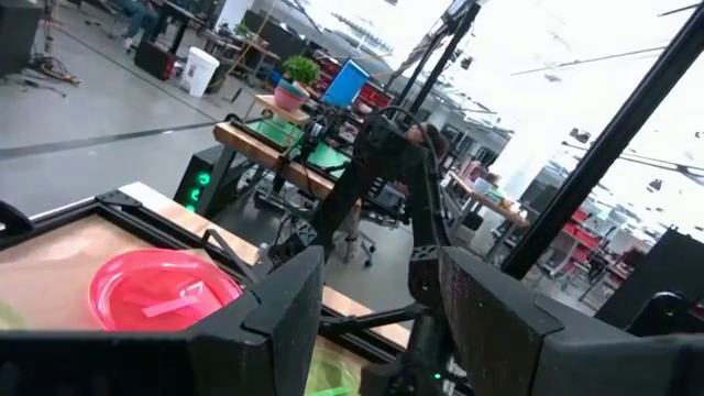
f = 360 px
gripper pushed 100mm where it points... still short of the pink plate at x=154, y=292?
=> yes
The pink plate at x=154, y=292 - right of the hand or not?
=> no
